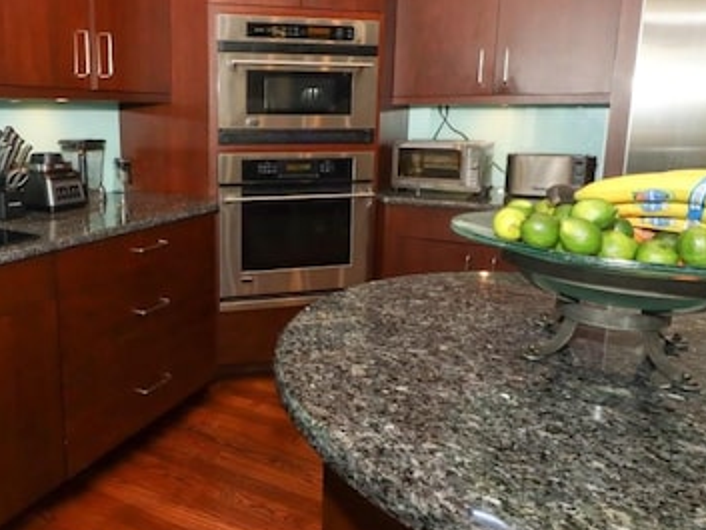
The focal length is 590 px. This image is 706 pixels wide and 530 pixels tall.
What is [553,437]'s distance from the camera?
74 centimetres

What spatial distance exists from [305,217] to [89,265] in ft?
3.70

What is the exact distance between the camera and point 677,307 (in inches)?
33.4

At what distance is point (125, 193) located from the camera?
254 centimetres

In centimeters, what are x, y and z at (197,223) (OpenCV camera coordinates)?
(-63, -17, 229)

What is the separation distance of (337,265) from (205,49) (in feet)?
3.76

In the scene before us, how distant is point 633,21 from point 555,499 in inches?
89.0

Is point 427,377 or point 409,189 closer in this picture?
point 427,377

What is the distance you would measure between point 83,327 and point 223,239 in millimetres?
854

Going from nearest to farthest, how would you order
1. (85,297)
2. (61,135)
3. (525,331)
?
(525,331) → (85,297) → (61,135)

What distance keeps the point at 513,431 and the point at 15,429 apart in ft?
4.64

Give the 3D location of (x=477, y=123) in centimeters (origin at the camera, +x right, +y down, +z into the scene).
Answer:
(62, -75, 315)

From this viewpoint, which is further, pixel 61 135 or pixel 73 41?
pixel 61 135

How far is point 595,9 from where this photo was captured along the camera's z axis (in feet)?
8.45

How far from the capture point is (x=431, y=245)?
2799mm

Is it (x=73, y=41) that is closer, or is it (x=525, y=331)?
(x=525, y=331)

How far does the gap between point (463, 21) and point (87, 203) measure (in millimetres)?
1878

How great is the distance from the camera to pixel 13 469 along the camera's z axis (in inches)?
61.8

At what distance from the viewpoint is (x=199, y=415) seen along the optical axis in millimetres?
2480

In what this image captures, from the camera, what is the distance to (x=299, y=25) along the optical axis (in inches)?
96.4

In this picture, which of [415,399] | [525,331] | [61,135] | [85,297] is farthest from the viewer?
[61,135]

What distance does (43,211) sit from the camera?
197 cm

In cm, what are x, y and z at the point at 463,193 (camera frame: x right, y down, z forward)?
(49, -34, 281)
